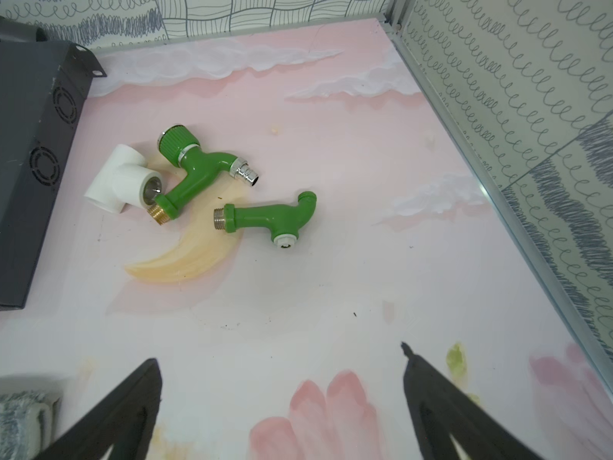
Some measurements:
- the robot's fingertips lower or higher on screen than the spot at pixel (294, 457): Higher.
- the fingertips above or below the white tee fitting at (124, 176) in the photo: Below.
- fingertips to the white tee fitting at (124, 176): 15.3 centimeters to the left, 1.6 centimeters up, 17.9 centimeters forward.
